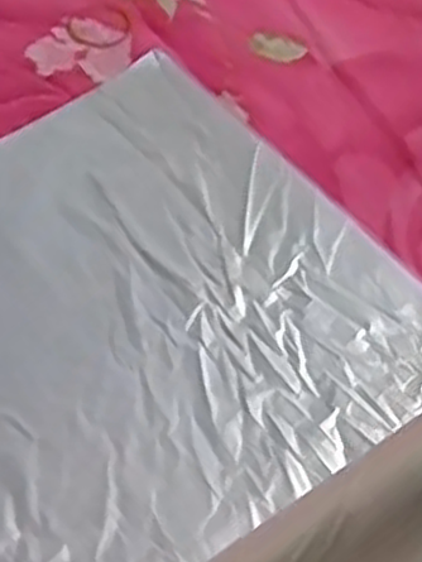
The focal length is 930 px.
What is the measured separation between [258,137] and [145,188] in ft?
0.257

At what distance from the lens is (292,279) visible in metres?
0.490

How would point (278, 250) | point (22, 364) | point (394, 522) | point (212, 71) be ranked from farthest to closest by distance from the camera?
point (212, 71) → point (278, 250) → point (22, 364) → point (394, 522)

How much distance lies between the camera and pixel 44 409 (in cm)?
43.3

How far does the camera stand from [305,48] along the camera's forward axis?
0.603 m

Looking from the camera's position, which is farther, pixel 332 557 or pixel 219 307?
pixel 219 307

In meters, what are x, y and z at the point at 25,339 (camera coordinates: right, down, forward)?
(-0.090, 0.029, 0.455)

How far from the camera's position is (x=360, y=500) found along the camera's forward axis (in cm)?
17.6

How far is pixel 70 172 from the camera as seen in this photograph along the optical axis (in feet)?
1.696

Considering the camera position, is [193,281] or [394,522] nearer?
[394,522]

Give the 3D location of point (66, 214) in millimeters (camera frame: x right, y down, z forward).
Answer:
(-76, -35, 502)

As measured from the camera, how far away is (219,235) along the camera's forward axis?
50.3 centimetres

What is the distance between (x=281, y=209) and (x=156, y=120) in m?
0.093

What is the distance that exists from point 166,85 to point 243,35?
0.071m

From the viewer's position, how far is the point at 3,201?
1.652 feet

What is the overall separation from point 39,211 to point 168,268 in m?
0.076

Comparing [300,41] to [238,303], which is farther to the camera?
[300,41]

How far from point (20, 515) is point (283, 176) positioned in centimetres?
24.2

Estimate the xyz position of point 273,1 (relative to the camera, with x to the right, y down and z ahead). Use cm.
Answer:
(4.1, -18.0, 62.5)

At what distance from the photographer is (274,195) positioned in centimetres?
52.1

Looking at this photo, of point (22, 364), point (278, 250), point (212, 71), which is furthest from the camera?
point (212, 71)

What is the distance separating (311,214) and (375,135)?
0.252 ft

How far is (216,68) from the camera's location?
57.5 cm
